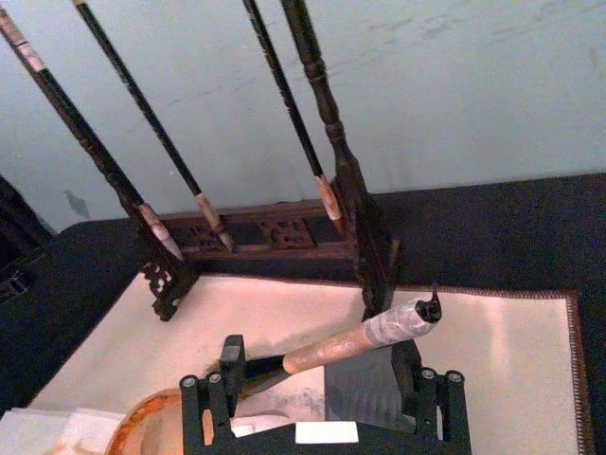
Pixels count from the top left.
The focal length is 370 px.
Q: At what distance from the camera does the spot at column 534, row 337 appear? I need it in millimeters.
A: About 252 mm
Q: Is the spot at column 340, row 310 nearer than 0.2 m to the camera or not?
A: No
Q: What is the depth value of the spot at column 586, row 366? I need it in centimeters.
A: About 22.9 cm
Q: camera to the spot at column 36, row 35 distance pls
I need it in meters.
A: About 0.516 m
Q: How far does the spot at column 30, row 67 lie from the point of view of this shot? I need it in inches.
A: About 11.7 in
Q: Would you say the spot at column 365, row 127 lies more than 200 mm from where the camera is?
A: Yes
